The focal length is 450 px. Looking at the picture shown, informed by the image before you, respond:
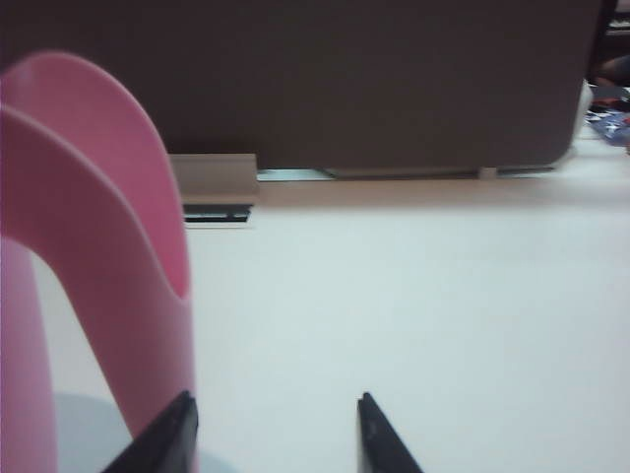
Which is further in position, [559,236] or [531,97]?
[531,97]

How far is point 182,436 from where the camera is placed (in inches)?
3.49

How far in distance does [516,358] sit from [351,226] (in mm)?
245

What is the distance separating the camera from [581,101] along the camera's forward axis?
0.60 meters

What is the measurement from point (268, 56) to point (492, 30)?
27.4 centimetres

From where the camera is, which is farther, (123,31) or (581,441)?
(123,31)

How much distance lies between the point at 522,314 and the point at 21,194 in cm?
35.3

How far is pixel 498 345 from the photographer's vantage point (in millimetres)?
328

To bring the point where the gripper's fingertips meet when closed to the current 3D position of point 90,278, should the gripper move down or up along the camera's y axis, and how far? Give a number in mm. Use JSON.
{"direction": "up", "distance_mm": 26}

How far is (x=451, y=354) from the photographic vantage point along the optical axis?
1.053ft

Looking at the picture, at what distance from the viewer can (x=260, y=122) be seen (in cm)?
59.7

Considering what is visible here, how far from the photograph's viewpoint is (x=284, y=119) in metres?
0.59

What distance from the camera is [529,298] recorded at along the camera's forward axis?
38.2 cm

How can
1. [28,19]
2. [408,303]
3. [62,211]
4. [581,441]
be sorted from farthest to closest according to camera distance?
[28,19], [408,303], [581,441], [62,211]

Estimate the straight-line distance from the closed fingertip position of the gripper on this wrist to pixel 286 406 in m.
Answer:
0.20

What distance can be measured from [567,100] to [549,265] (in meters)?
0.28

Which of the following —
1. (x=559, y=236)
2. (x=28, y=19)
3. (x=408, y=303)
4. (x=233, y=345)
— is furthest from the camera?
(x=28, y=19)

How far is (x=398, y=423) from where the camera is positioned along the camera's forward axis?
0.27 m

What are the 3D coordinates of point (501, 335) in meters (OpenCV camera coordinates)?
(0.136, 0.076, 0.339)

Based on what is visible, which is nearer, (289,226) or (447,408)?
(447,408)

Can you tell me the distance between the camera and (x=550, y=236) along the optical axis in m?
0.48

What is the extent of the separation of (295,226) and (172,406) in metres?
0.44

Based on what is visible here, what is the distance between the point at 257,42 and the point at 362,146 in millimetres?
188

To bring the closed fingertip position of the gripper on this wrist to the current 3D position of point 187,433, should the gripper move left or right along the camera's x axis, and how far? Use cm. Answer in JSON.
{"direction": "left", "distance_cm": 1.8}

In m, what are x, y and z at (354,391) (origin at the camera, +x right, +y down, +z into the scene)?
(0.022, 0.102, 0.292)

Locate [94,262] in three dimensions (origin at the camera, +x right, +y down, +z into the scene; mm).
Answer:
(-56, 7, 112)

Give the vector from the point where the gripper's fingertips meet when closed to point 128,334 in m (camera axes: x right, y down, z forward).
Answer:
(-0.044, -0.010, 0.028)
